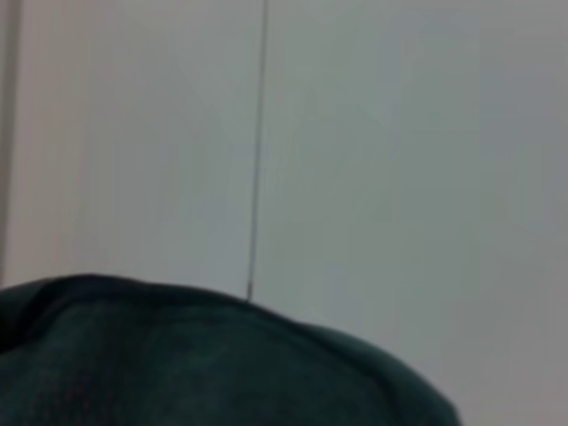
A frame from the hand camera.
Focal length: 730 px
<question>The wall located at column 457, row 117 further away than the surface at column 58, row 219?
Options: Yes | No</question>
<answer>No</answer>
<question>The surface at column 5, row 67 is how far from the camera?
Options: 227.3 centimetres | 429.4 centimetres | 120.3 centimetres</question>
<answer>120.3 centimetres</answer>
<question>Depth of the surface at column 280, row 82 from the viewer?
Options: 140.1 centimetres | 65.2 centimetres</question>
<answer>65.2 centimetres</answer>
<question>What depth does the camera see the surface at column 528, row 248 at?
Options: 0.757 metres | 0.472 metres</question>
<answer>0.472 metres</answer>
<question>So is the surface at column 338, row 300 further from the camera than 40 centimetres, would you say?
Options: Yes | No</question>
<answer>Yes</answer>
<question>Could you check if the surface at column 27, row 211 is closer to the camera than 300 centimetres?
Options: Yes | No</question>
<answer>Yes</answer>
